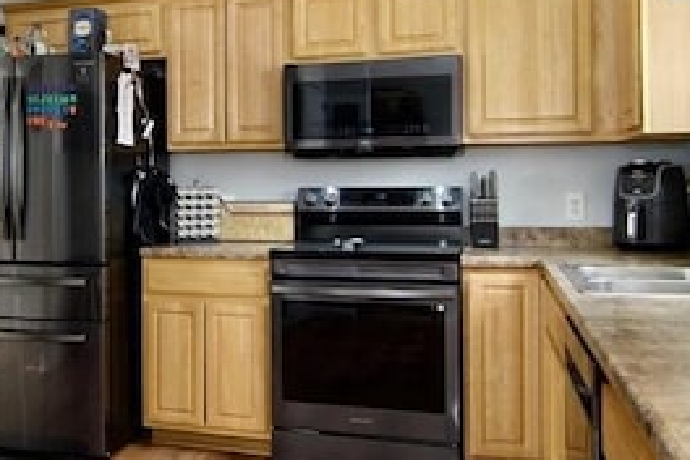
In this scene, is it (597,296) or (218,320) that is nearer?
(597,296)

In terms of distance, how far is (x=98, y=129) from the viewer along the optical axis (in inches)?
134

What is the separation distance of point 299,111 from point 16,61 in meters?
1.28

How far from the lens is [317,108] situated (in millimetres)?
3820

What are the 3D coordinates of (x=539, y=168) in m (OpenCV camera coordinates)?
(0.85, -0.29, 4.06)

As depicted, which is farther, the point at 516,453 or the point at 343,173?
the point at 343,173

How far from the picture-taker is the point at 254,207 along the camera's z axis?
4.11m

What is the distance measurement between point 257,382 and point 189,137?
122 centimetres

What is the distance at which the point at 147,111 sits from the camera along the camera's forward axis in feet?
12.8

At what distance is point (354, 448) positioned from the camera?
351cm

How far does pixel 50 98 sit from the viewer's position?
3.40m

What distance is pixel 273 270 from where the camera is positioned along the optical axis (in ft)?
11.5

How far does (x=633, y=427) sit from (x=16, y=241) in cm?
280

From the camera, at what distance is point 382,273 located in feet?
11.2

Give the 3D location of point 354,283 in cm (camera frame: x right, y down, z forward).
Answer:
(2, 21, 344)

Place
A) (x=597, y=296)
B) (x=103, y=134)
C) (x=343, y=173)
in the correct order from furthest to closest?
1. (x=343, y=173)
2. (x=103, y=134)
3. (x=597, y=296)

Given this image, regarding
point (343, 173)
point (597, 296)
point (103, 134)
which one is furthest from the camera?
point (343, 173)

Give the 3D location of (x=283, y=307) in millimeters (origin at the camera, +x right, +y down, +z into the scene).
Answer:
(-268, 316, 3512)

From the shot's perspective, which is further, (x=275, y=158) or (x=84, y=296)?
(x=275, y=158)

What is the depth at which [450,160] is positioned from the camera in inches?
161

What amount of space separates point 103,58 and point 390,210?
1495 mm

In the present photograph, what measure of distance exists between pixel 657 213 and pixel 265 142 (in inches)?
64.3

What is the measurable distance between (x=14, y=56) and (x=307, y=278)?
160 centimetres
